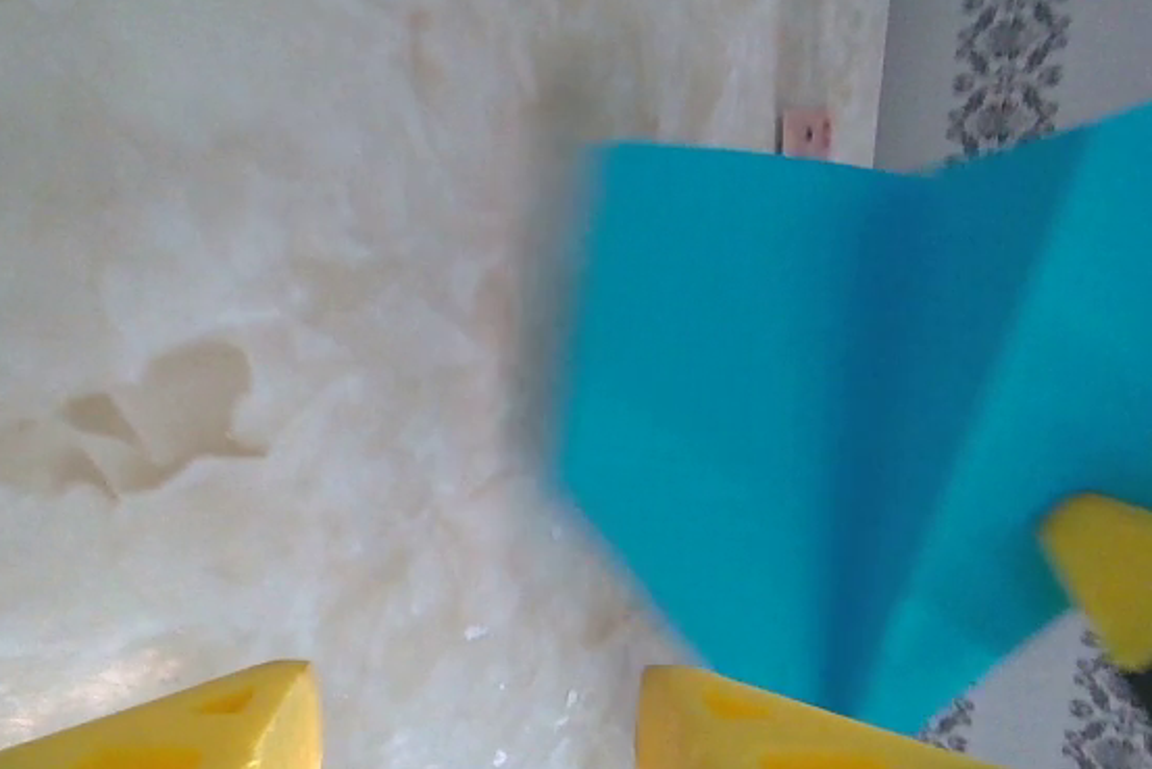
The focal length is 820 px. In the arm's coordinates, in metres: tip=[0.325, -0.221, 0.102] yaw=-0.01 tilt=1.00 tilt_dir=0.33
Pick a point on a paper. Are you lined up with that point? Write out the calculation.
Paper: at (819, 440)
Going straight down, the gripper lands at: (64, 550)
Gap right in the image ≈ 0.178 m
Gap up in the image ≈ 0.000 m
Image right, in the arm's axes = (cos(yaw), sin(yaw)) = (cos(-0.01), sin(-0.01)) = (1.000, -0.010)
Image up, in the arm's axes = (-sin(yaw), cos(yaw)) = (0.010, 1.000)
Move = gap right × image right + gap up × image up = 0.178 × (1.000, -0.010) + 0.000 × (0.010, 1.000) = (0.178, -0.002) m
Goal = tip + move = (0.325, -0.221) + (0.178, -0.002) = (0.503, -0.223) m
Length of the move = √(0.178² + (-0.002)²) = 0.178 m
Lined up (within 0.02 m)? 0.178 ≥ 0.02, so no
